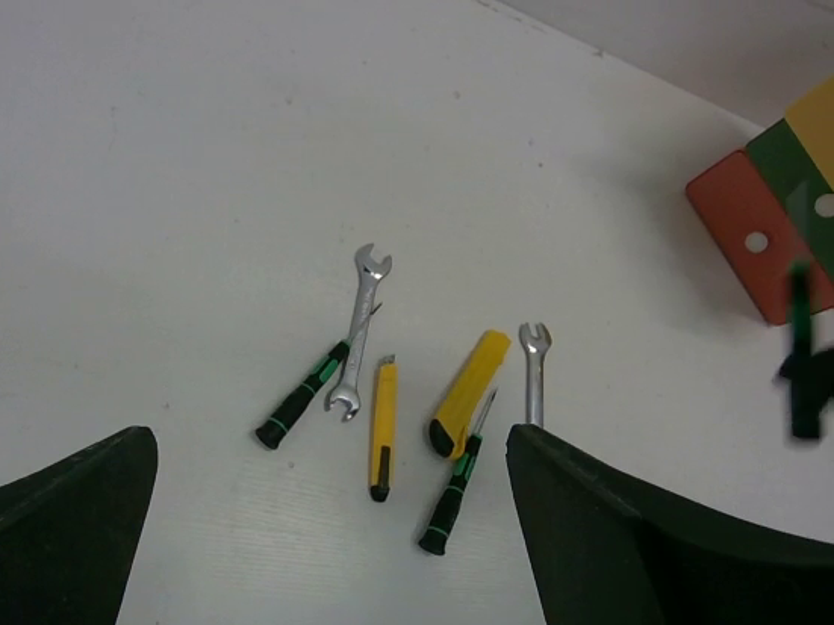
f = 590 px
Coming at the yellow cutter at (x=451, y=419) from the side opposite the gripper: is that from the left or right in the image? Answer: Right.
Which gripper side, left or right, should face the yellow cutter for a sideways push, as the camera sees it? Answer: Right.
